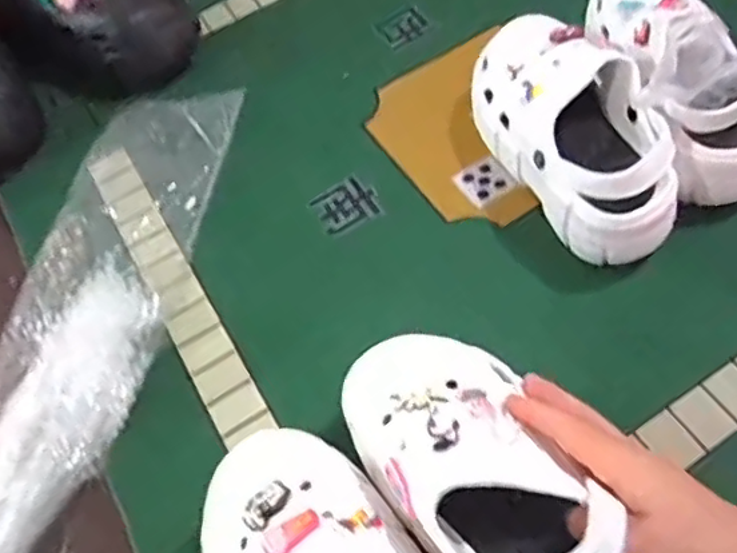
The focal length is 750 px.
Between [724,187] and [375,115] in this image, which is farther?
[375,115]

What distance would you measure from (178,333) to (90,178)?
0.682 ft

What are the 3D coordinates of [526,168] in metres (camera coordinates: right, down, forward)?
(0.131, -0.088, 0.604)

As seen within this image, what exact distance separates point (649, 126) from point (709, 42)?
80 millimetres

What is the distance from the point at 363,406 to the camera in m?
0.480

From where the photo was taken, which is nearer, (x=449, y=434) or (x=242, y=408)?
(x=449, y=434)

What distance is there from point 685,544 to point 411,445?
0.153 m

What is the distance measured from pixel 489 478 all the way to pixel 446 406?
0.060 meters

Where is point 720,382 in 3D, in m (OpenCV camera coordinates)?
(0.252, 0.076, 0.512)

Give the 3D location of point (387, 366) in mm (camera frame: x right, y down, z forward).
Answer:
(14, 56, 475)

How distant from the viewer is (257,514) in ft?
1.428

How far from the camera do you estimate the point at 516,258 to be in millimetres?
610

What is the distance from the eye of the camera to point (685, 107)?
0.547 meters

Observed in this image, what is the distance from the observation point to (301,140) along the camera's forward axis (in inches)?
28.68

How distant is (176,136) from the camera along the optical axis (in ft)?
2.447

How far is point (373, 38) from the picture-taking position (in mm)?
800

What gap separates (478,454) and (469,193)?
303 millimetres

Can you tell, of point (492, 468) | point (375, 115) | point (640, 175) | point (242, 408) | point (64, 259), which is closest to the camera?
point (492, 468)

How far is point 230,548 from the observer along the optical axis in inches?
17.38

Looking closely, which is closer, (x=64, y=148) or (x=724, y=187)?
(x=724, y=187)

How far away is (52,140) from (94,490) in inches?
15.24

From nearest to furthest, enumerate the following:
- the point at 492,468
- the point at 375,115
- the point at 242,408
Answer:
the point at 492,468
the point at 242,408
the point at 375,115

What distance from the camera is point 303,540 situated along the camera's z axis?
408 mm
